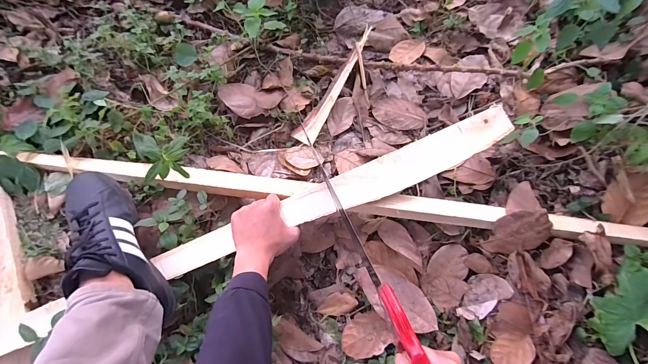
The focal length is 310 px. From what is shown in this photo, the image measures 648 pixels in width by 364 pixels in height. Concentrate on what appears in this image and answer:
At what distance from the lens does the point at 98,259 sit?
41.7 centimetres

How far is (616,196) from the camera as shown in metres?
0.568

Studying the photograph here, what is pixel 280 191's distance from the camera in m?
0.570

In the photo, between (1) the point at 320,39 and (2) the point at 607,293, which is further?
(1) the point at 320,39

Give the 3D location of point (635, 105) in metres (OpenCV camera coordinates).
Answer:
(0.588, -0.145, 0.592)

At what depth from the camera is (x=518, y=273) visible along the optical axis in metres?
0.545

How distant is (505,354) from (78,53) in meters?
0.986

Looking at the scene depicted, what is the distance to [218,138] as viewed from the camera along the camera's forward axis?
65.0 centimetres

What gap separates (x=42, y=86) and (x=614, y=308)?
111.7cm

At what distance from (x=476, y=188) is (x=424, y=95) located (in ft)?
0.775

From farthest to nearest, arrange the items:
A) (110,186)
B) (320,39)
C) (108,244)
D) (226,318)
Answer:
(320,39) > (110,186) > (108,244) > (226,318)

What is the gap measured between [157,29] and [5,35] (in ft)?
1.133

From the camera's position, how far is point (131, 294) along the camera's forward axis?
410 mm

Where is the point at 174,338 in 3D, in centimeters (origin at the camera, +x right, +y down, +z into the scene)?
(-25.7, 26.9, 53.9)

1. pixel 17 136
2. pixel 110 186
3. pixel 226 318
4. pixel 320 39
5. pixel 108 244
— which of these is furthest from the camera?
pixel 320 39

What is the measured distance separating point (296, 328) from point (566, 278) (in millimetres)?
479

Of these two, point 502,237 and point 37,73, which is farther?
point 37,73

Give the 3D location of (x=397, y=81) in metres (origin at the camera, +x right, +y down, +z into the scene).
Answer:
(0.170, -0.234, 0.727)

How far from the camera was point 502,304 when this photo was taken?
548 millimetres

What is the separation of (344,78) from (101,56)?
1.702 feet

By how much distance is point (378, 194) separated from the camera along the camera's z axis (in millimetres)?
553

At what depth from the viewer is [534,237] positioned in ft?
1.765

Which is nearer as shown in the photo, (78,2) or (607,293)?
(607,293)
